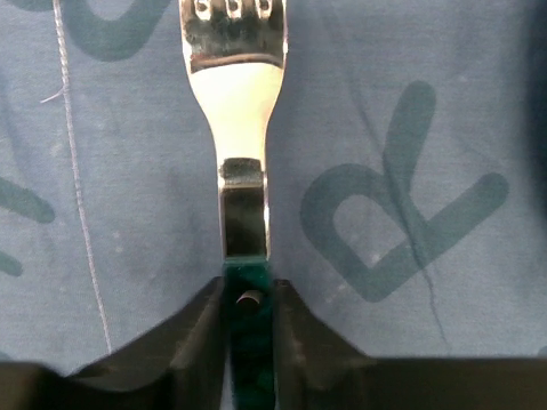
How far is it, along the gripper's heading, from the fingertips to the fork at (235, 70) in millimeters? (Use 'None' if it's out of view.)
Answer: The along-axis distance from the fingertips to the fork at (235, 70) works out to 19 millimetres.
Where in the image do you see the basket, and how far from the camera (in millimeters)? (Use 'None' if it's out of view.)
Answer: None
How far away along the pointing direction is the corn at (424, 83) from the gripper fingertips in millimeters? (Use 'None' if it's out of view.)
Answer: None
